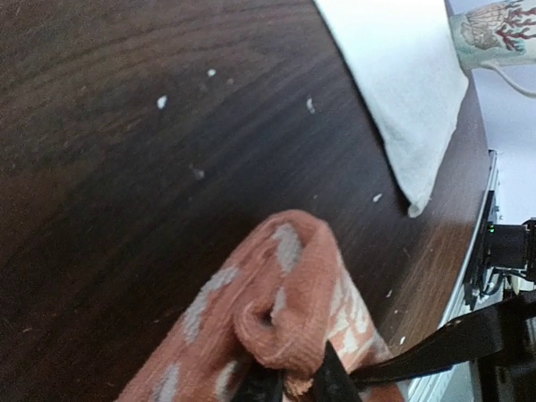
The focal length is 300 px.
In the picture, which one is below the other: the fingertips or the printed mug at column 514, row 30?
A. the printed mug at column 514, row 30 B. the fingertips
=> B
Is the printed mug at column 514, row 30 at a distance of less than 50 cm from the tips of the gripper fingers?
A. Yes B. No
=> A
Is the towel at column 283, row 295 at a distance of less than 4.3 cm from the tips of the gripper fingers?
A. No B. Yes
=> B
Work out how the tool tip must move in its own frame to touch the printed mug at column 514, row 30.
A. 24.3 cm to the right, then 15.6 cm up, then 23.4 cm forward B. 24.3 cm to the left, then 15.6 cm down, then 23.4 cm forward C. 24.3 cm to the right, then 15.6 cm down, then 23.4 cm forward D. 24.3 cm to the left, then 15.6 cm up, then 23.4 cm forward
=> A
